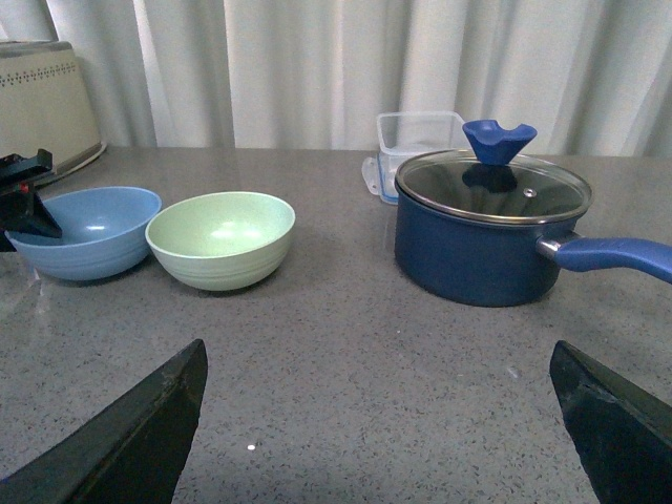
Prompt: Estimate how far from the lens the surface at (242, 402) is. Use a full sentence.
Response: The surface at (242, 402) appears at a camera distance of 11.1 in.

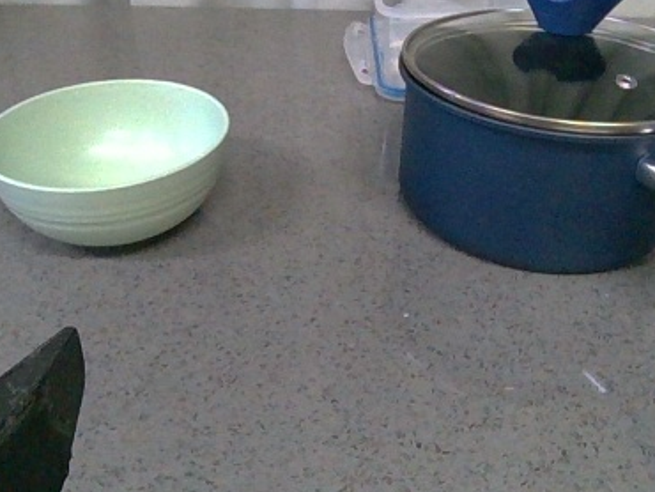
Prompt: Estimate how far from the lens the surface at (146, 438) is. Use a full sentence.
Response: The surface at (146, 438) appears at a camera distance of 11.2 in.

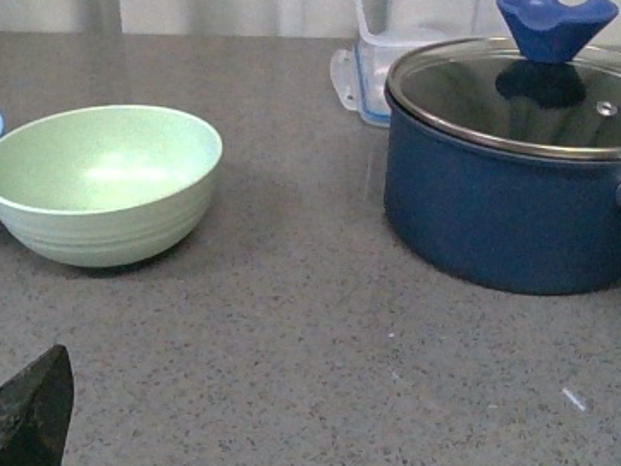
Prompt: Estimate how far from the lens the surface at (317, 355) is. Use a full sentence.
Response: The surface at (317, 355) appears at a camera distance of 13.1 in.

